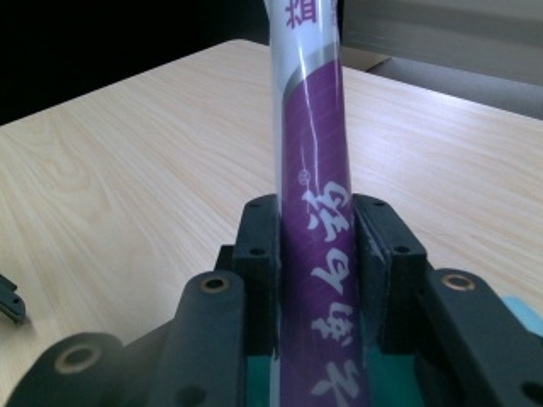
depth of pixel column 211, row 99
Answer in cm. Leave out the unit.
46.7
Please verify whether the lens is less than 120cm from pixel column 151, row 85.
yes
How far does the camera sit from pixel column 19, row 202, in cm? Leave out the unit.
34.8
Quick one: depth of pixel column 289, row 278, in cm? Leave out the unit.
8.7
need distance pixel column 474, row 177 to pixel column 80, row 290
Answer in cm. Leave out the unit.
30.6
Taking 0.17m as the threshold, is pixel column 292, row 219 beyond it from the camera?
no
